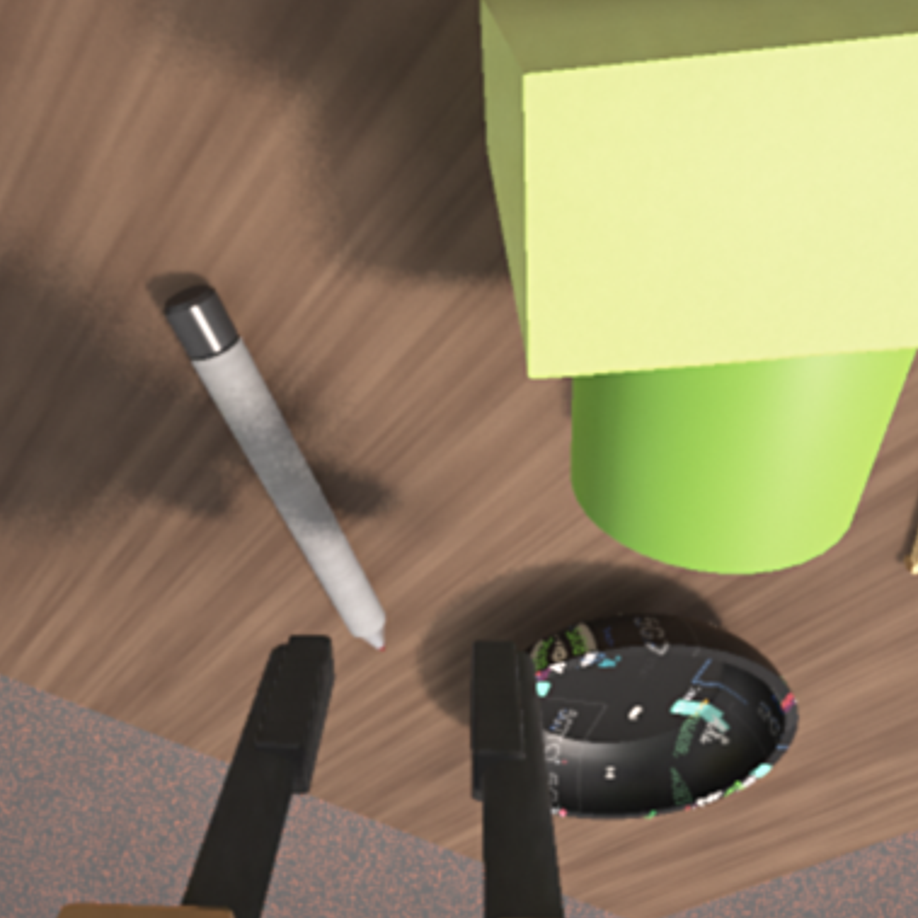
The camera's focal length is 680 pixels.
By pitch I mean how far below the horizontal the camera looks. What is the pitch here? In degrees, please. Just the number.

54

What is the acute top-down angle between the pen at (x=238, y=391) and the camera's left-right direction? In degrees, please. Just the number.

75

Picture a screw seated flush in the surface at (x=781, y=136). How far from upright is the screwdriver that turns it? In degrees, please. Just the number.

0

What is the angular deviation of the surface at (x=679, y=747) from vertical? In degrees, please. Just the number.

45

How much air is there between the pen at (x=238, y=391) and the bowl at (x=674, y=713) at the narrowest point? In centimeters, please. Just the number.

3.1

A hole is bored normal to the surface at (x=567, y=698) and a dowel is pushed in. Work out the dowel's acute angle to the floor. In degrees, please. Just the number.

90

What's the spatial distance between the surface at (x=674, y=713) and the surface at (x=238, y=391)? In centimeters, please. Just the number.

16.5

